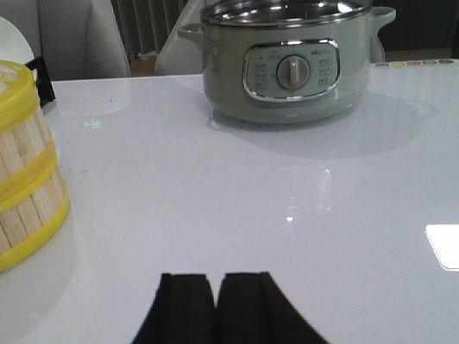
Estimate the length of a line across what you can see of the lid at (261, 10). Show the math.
Actual span ≈ 22.9 cm
Edge pixels: (202, 10), (369, 10)
Span in pixels = 369 − 202 = 167 px
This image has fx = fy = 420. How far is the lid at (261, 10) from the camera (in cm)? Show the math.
Depth = focal length × actual span ÷ span in pixels = 420 × 22.9 ÷ 167 = 57.6 cm
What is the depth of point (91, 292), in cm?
35.5
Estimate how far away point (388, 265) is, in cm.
34.9
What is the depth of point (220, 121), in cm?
64.2
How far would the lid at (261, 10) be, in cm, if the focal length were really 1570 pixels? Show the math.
Depth = focal length × actual span ÷ span in pixels = 1570 × 22.9 ÷ 167 = 215.3 cm
